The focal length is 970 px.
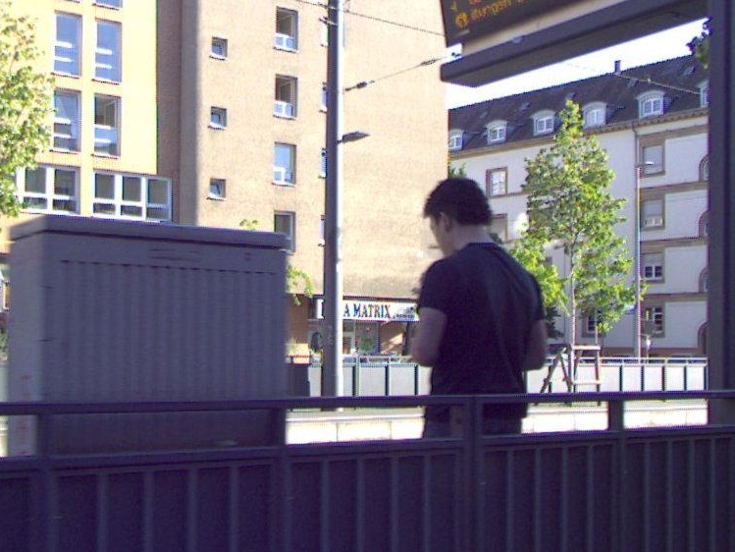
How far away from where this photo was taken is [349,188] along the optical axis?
4239 cm

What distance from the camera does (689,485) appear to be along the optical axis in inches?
153

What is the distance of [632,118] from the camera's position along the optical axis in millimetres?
63812

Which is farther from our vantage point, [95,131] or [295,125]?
[295,125]

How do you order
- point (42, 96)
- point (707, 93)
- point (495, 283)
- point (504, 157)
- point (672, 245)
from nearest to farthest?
1. point (495, 283)
2. point (707, 93)
3. point (42, 96)
4. point (672, 245)
5. point (504, 157)

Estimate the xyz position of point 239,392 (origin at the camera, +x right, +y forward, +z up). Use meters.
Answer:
(-0.37, 2.71, -0.32)

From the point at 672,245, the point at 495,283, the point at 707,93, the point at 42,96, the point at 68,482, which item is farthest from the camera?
the point at 672,245

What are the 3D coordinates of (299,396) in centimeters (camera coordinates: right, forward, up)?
(-20, 274, -33)

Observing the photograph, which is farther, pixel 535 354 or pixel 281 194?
pixel 281 194

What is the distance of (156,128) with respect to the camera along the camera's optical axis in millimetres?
37322

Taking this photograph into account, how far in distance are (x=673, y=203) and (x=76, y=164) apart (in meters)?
39.3

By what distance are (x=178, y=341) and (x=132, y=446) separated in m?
0.31

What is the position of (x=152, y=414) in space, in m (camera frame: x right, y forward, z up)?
(-0.58, 2.53, -0.35)

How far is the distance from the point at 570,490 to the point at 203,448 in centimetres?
146

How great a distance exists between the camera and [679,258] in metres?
61.5

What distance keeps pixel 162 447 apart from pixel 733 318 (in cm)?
280

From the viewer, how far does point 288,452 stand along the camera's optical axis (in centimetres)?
270

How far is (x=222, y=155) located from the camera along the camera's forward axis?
38452 mm

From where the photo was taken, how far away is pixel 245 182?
39115 mm

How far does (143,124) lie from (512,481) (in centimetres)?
3558

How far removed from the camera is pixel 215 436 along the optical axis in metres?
2.65

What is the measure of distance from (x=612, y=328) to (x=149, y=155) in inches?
1442

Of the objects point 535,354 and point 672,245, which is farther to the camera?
point 672,245
